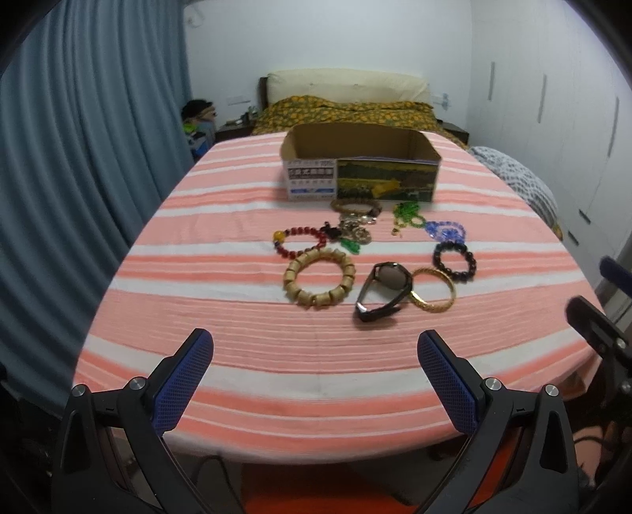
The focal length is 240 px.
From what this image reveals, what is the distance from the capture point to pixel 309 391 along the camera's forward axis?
7.95 inches

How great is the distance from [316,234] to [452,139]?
6.508 feet

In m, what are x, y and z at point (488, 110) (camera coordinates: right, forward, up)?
(1.886, 1.729, 1.624)

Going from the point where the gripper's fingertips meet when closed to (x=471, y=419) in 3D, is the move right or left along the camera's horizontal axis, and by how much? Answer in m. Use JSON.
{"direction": "right", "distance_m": 0.052}

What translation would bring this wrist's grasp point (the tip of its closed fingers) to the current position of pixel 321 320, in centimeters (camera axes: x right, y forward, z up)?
(0.9, 12.7, -2.8)

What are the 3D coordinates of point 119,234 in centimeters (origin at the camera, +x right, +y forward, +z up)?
(-118.3, 113.5, 16.7)

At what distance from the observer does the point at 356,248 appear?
1.086ft

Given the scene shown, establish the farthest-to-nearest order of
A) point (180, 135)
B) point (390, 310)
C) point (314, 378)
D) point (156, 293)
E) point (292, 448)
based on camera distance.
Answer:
point (180, 135)
point (156, 293)
point (390, 310)
point (314, 378)
point (292, 448)

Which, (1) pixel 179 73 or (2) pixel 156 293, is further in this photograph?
(1) pixel 179 73

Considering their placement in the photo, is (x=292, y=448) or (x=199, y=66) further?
(x=199, y=66)

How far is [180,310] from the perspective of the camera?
26.9 cm

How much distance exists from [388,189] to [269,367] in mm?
345

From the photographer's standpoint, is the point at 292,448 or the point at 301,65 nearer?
the point at 292,448

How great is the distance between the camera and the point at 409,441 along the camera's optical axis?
158 millimetres

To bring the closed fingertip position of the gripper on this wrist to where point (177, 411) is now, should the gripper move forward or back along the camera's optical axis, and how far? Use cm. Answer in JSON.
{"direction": "back", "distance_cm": 6.4}

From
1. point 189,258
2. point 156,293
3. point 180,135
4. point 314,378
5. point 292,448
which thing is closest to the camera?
point 292,448

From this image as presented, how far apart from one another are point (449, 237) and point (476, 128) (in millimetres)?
2815

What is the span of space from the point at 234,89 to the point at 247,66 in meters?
0.295

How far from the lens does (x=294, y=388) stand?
0.672 feet

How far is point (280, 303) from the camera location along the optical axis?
0.905 ft

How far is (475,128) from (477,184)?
2546 mm

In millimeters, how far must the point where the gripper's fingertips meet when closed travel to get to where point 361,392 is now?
117

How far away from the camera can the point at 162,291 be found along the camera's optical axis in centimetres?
29.1

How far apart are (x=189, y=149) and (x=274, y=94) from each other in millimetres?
983

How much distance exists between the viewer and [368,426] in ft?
0.570

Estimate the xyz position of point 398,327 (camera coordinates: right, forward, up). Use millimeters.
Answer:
(91, 245, -70)

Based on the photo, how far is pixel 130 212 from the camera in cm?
122.6
